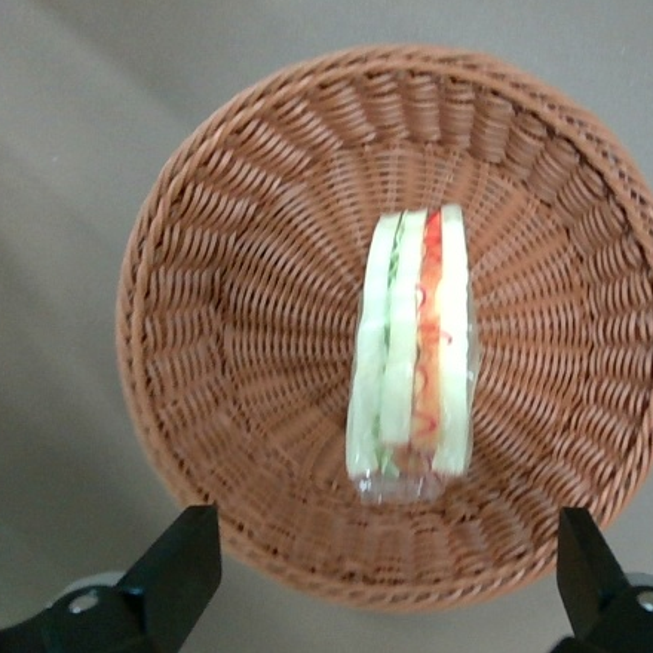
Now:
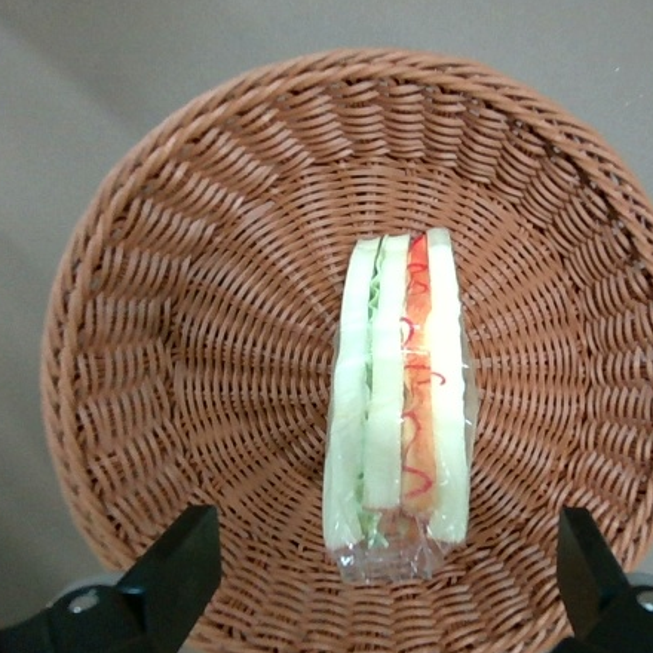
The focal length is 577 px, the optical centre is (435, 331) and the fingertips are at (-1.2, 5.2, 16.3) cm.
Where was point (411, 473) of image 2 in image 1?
[419, 416]
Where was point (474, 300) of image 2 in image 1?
[485, 269]
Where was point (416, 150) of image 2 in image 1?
[433, 134]
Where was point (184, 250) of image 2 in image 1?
[231, 226]
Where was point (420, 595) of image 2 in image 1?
[438, 529]
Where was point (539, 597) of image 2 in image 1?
[540, 532]
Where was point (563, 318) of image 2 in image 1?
[567, 285]
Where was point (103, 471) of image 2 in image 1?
[168, 416]
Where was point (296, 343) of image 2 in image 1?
[328, 308]
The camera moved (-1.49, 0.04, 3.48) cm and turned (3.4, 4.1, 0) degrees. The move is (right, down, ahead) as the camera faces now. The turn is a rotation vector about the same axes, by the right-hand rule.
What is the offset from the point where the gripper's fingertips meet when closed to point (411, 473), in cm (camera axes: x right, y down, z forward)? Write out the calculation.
In image 1: (419, 416)
Lens distortion: small
Corrected for the turn = (419, 416) rotated by (-3.4, -4.1, 0) degrees = (377, 452)
Disparity in x = 377 - 411 = -34 px
Pixels from centre = 377 - 435 = -58 px
Depth = (focal length × move right - pixels from centre × move ahead) / disparity = (577 × (-1.49) - (-58) × 3.48) / (-34) = (-859.73 - (-201.84)) / (-34) = -657.89 / (-34) = 19.3 cm
Right of the camera = (x - centre x) × depth / focal length = (411 - 435) × 19.3 / 577 = -0.8 cm
Down from the camera = (y - centre y) × depth / focal length = (473 - 331) × 19.3 / 577 = 4.7 cm
From the fingertips = (right, down, depth) - fingertips = (-0.8, 4.7, 19.3) - (-1.2, 5.2, 16.3) = (0.4, -0.5, 3.0) cm
Between the fingers? no
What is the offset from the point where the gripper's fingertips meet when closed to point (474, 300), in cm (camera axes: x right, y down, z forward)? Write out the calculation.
In image 1: (485, 269)
Lens distortion: small
Corrected for the turn = (485, 269) rotated by (-3.4, -4.1, 0) degrees = (443, 304)
Disparity in x = 443 - 474 = -31 px
Pixels from centre = 443 - 435 = 8 px
Depth = (focal length × move right - pixels from centre × move ahead) / disparity = (577 × (-1.49) - 8 × 3.48) / (-31) = (-859.73 - 27.84) / (-31) = -887.57 / (-31) = 28.6 cm
Right of the camera = (x - centre x) × depth / focal length = (474 - 435) × 28.6 / 577 = 1.9 cm
Down from the camera = (y - centre y) × depth / focal length = (300 - 331) × 28.6 / 577 = -1.5 cm
From the fingertips = (right, down, depth) - fingertips = (1.9, -1.5, 28.6) - (-1.2, 5.2, 16.3) = (3.1, -6.7, 12.3) cm
Between the fingers? no
